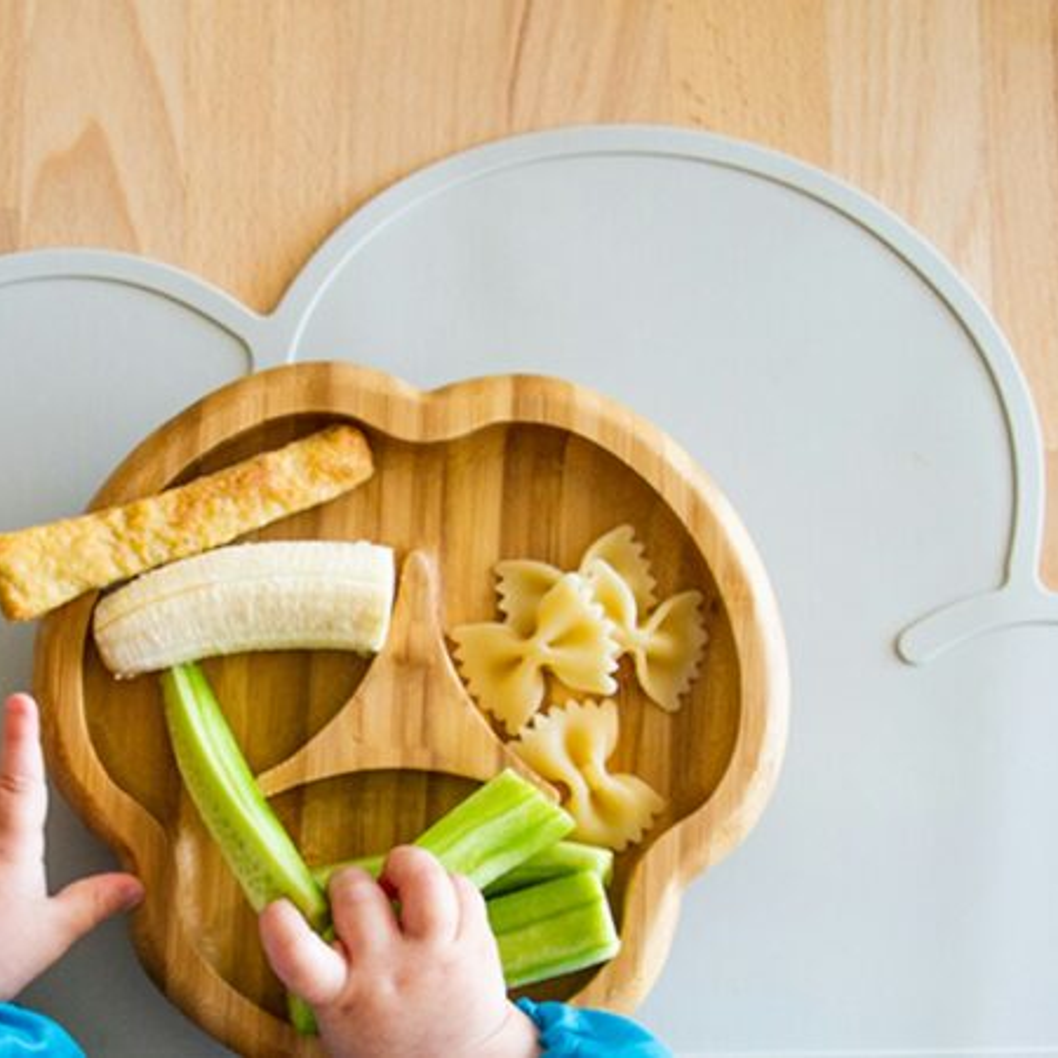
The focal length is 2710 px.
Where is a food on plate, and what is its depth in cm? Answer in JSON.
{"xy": [168, 520], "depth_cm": 70.7}
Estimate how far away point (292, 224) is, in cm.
78.6
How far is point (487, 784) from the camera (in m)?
0.698
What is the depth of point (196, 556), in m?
0.708
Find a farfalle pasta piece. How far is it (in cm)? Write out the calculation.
Location: (539, 654)
Edges: (469, 682), (610, 624)
Apparent span = sqrt((610 - 469)^2 + (682 - 624)^2) = 152 px
Physical span ≈ 4.0 cm
Distance from the camera = focal length * physical span / apparent span = 2710 * 4.0 / 152 = 71.3 cm
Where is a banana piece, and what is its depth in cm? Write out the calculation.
Location: (250, 605)
Edges: (95, 628), (393, 581)
Apparent span = sqrt((393 - 95)^2 + (628 - 581)^2) = 302 px
Physical span ≈ 7.9 cm
Distance from the camera = focal length * physical span / apparent span = 2710 * 7.9 / 302 = 70.9 cm
